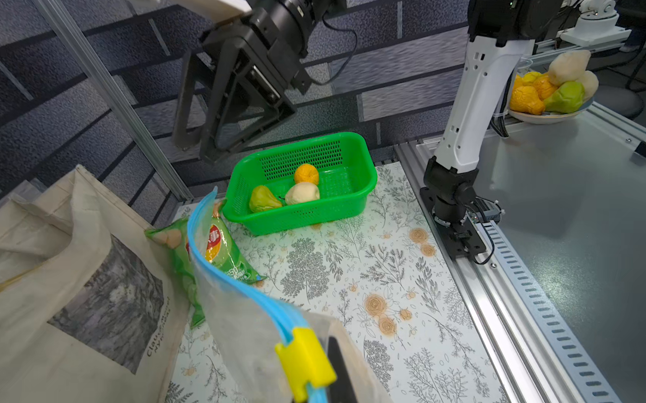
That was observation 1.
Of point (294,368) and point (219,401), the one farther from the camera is point (219,401).
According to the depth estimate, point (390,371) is 403 mm from the camera.
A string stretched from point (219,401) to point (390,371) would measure 283 mm.
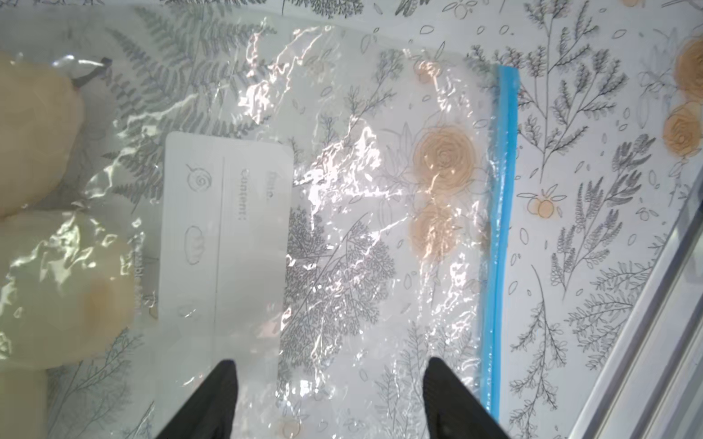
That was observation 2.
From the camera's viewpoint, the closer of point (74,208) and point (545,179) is point (74,208).
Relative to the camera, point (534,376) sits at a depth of 207 mm.
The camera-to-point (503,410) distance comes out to 205 mm.
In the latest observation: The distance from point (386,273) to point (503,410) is 110 mm.
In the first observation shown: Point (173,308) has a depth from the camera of 508 mm.
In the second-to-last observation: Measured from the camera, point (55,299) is 290 mm away.
